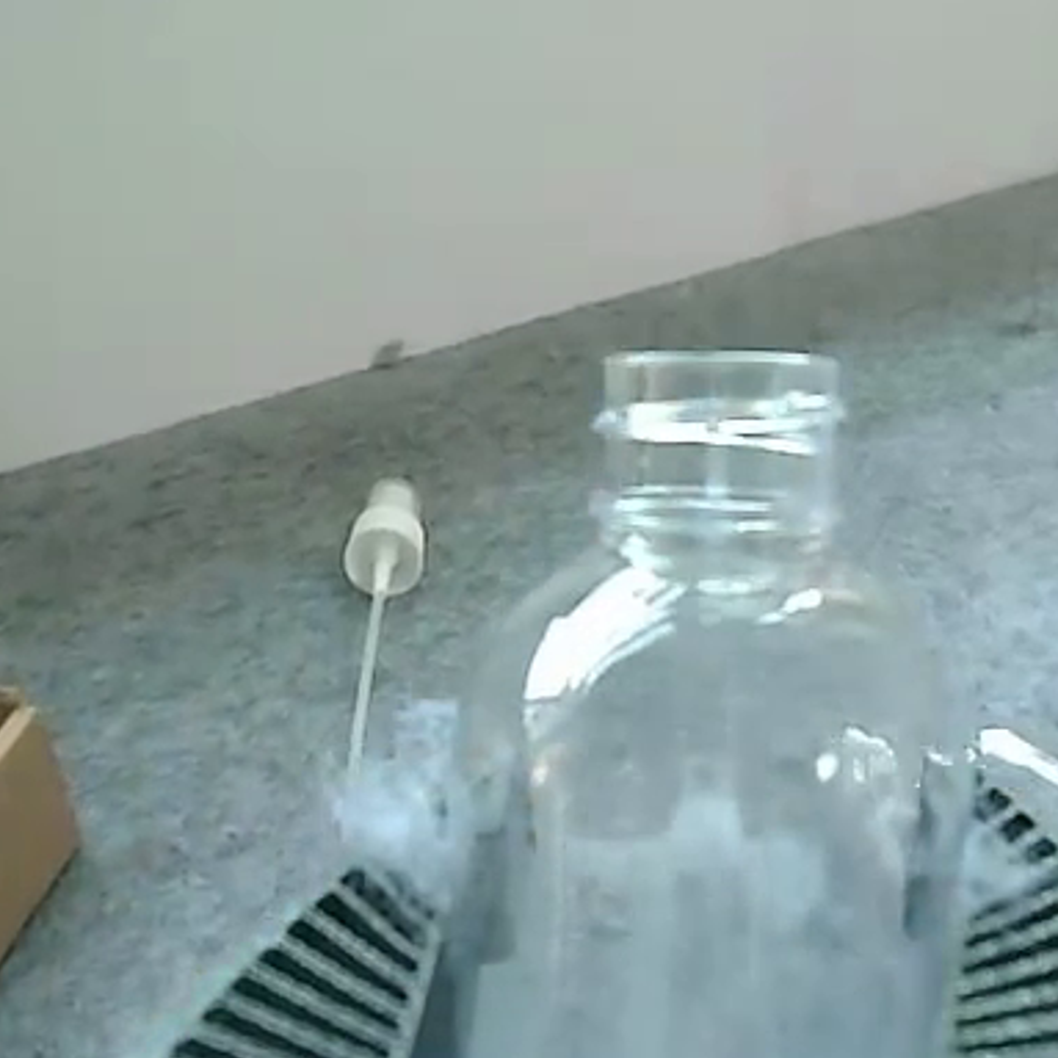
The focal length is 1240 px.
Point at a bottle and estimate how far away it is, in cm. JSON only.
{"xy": [714, 788], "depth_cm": 10.4}
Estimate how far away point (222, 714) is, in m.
0.331
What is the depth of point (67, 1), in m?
0.387
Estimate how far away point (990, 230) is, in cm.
58.8
